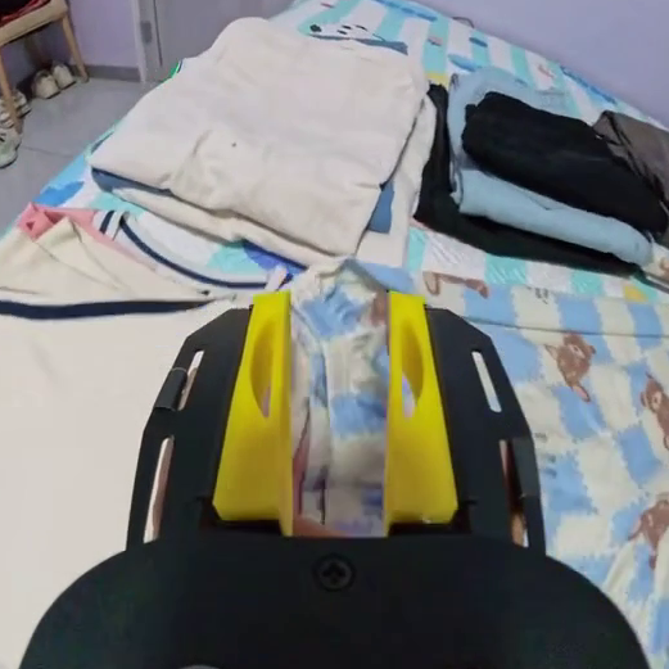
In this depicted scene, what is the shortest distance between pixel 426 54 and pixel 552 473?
1142 millimetres

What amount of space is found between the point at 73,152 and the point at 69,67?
3.459 feet

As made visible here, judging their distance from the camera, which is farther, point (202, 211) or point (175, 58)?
point (175, 58)

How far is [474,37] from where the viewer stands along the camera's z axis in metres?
1.070

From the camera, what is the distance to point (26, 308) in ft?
0.910

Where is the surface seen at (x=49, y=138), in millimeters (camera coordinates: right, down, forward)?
(-1713, -1099, 1522)

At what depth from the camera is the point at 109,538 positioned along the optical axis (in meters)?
0.213

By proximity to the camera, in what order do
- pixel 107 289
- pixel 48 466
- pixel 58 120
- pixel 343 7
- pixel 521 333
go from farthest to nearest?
pixel 58 120, pixel 343 7, pixel 521 333, pixel 107 289, pixel 48 466

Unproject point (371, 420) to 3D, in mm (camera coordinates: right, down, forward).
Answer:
(34, 80, 329)

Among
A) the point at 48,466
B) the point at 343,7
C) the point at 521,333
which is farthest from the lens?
the point at 343,7

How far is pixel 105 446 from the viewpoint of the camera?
0.256m

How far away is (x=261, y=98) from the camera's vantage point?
464mm

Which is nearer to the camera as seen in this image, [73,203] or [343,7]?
[73,203]

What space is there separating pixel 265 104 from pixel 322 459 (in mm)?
479

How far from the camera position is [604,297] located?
523mm

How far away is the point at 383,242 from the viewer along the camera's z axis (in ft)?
1.441

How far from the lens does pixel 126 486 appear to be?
24.0cm

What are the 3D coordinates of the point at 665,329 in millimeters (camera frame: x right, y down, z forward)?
(634, 10, 513)

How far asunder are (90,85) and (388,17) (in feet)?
7.032

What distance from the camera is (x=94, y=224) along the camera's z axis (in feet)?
1.245

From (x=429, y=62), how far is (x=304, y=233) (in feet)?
2.836

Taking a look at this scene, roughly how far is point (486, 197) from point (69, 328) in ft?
1.866
